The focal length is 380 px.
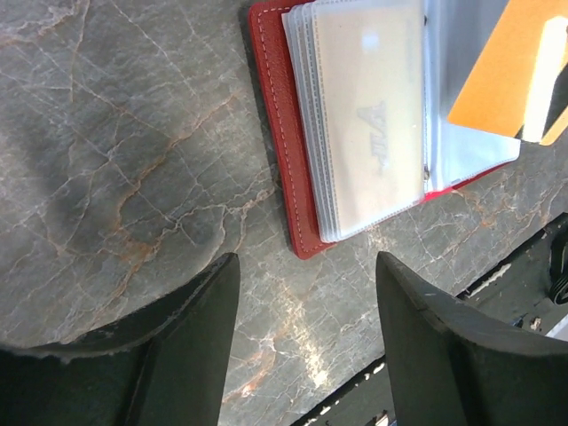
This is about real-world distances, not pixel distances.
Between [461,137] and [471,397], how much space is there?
0.530 ft

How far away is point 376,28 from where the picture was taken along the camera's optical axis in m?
0.145

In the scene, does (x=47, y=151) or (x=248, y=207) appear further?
(x=248, y=207)

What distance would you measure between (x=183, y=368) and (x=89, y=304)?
75 mm

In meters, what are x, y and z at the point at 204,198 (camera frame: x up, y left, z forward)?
(0.006, 0.030, 0.149)

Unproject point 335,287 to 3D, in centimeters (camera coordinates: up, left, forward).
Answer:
(-3.8, -2.6, 19.5)

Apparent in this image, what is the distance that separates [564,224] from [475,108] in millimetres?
200

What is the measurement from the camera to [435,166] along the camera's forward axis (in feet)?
0.618

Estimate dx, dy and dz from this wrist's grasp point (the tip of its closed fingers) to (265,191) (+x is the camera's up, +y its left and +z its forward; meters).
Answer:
(0.028, 0.016, 0.011)

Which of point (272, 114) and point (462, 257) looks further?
point (462, 257)

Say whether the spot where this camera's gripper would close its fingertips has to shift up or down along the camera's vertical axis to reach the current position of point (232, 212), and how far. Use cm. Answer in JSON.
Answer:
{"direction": "up", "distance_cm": 1.9}

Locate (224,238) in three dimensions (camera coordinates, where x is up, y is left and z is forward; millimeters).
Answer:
(-10, 24, 158)

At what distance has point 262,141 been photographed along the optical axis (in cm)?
15.2

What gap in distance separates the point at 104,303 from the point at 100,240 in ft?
0.082

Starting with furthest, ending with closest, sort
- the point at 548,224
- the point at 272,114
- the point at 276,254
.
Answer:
the point at 548,224, the point at 276,254, the point at 272,114

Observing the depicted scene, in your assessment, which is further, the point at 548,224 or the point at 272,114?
the point at 548,224

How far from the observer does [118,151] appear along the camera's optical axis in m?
0.130

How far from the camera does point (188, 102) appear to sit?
13.5cm

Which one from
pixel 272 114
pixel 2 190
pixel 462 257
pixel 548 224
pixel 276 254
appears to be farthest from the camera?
pixel 548 224

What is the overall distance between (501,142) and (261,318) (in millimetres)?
160

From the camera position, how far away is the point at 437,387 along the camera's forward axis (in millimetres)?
75

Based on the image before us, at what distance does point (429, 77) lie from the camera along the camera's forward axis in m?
0.168

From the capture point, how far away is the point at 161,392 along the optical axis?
0.073 meters

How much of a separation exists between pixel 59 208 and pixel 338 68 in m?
0.107

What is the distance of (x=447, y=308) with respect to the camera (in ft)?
0.291

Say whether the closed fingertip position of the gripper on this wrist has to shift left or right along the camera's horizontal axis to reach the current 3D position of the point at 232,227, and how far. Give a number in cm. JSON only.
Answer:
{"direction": "left", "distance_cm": 3.0}

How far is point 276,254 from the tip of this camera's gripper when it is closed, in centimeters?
2.6
